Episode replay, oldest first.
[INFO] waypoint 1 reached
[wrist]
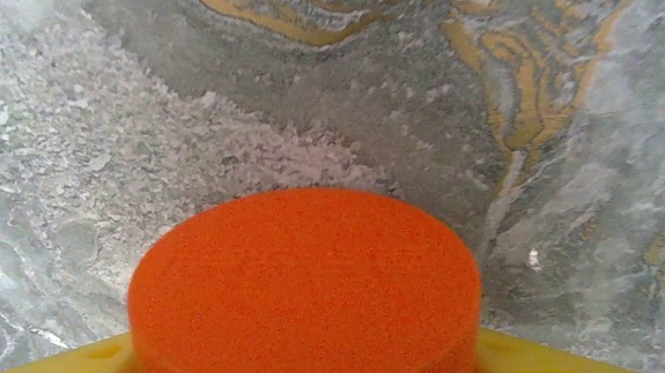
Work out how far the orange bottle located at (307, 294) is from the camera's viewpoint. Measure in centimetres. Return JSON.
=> {"answer_cm": 6.9}
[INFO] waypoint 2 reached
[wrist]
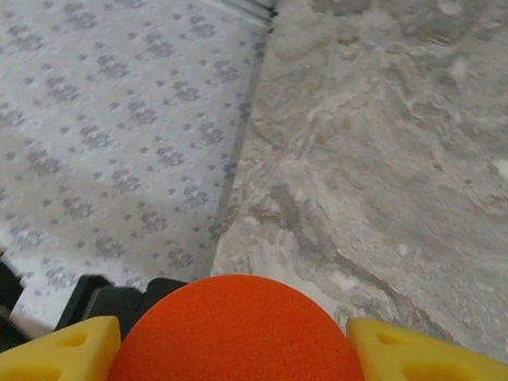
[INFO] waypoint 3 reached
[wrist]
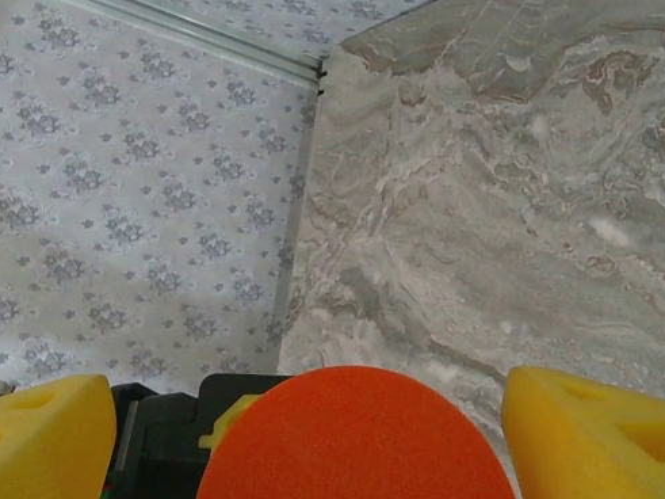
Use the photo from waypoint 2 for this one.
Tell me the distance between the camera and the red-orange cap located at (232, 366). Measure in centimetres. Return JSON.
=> {"answer_cm": 7.8}
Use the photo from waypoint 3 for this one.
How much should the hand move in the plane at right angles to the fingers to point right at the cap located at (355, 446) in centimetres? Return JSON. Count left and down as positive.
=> {"left_cm": -0.7, "down_cm": 0.0}
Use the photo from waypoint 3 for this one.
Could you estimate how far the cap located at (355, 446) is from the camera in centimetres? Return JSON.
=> {"answer_cm": 8.4}
